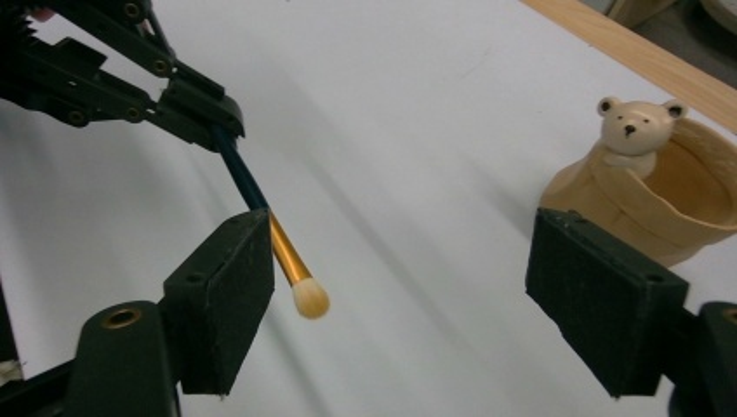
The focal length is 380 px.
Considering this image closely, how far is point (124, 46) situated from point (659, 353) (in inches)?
7.94

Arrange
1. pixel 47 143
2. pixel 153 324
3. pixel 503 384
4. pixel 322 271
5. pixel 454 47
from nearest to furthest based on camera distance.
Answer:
1. pixel 153 324
2. pixel 503 384
3. pixel 322 271
4. pixel 47 143
5. pixel 454 47

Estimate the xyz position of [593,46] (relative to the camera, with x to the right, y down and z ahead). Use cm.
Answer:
(23.7, -17.0, 39.4)

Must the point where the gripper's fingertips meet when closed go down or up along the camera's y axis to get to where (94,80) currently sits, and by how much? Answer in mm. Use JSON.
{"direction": "up", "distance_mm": 61}

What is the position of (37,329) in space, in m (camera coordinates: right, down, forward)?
(-0.182, 0.067, 0.206)

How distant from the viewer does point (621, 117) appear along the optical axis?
17.5 centimetres

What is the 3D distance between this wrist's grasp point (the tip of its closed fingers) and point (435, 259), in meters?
0.133

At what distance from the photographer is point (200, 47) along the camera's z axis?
0.344 m

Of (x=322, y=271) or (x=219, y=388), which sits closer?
(x=219, y=388)

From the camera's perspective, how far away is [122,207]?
0.820 ft

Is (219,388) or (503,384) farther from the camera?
(503,384)

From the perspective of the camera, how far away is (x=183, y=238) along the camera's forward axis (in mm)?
240

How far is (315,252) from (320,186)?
51 mm

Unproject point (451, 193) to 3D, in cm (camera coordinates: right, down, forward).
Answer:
(5.9, -1.0, 26.6)

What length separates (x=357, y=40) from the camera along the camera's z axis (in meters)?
0.357

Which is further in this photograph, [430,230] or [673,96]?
[673,96]

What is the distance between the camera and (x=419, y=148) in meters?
0.288

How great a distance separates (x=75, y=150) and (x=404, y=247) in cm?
24.8

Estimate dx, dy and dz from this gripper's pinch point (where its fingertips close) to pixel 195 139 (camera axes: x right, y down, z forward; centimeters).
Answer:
(-9.5, -4.1, 7.5)

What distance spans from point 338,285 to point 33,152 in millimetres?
244

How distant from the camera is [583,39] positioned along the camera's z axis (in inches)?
15.72

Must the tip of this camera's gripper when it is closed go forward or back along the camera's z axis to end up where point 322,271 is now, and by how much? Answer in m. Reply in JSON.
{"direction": "forward", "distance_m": 0.119}

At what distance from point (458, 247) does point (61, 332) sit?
0.766 feet

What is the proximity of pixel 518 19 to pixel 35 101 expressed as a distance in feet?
1.316

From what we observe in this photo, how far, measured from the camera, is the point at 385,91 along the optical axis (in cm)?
32.1

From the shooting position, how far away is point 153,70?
0.542ft

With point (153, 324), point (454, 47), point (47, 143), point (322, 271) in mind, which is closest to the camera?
point (153, 324)
